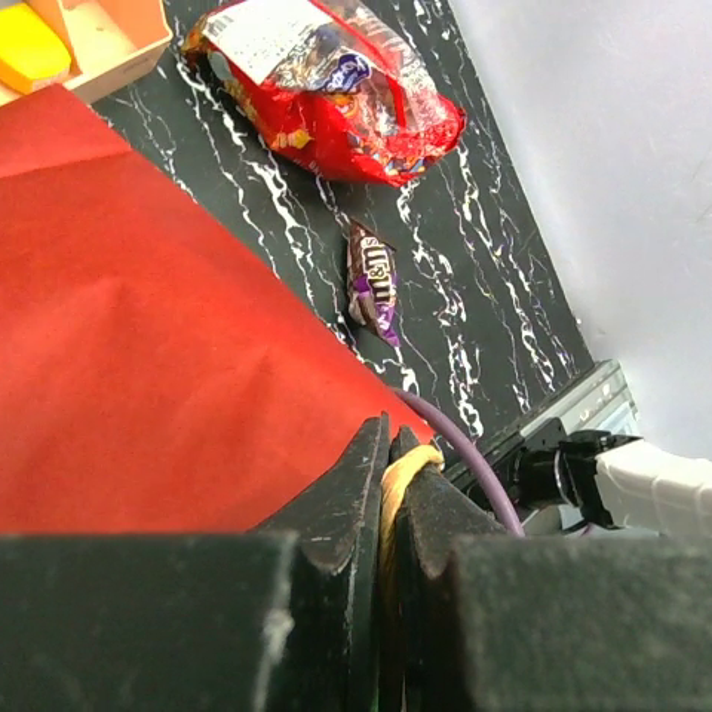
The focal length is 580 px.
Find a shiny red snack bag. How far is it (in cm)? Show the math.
Position in the image: (333, 88)
Opposite edges: (265, 140), (387, 27)
Size in the image = √((387 - 265)² + (140 - 27)²) = 166 px
Physical size ≈ 15.0 cm
Distance = focal length × physical size / size in the image = 580 × 15.0 / 166 = 52.4 cm
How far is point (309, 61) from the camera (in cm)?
47.0
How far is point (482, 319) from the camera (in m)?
0.661
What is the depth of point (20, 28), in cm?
34.3
